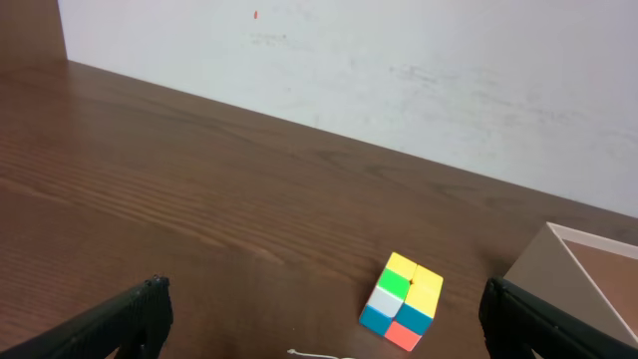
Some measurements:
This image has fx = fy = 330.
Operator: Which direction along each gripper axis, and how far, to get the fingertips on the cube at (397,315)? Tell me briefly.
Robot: Should be 6.2 centimetres to the right, 14.1 centimetres down and 11.5 centimetres forward.
